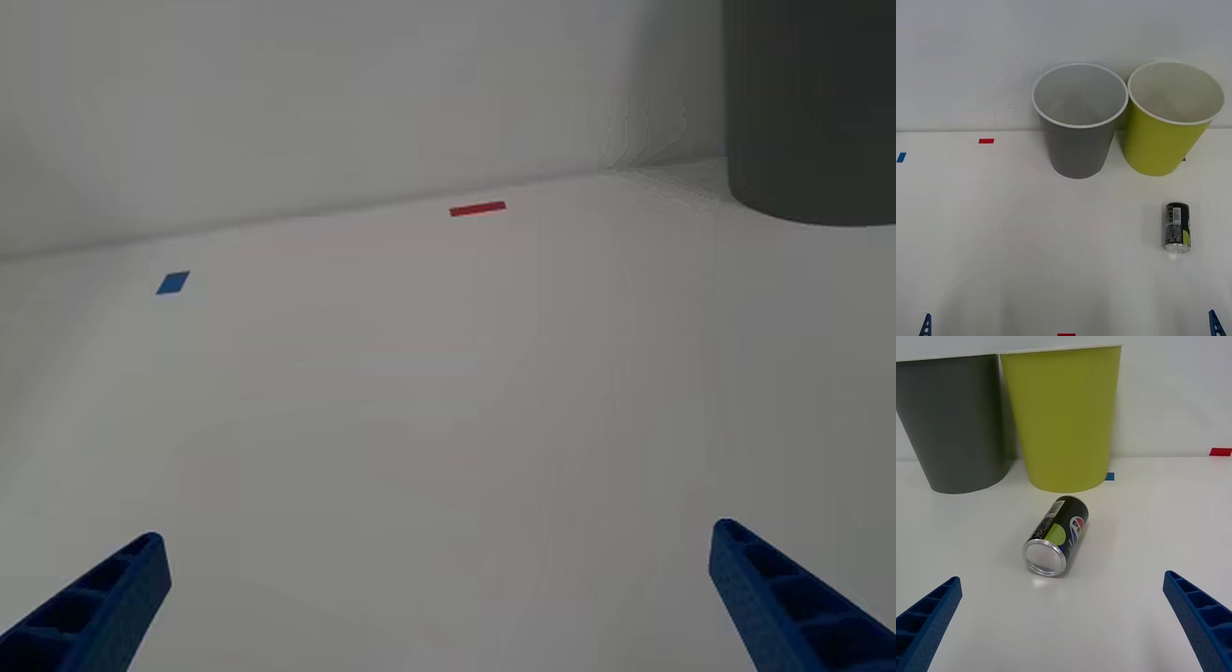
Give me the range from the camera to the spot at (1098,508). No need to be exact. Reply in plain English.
Depth: 447 mm.
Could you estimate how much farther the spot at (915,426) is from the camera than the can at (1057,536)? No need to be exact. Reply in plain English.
By about 140 mm.
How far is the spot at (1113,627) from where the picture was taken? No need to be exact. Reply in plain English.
Around 258 mm.
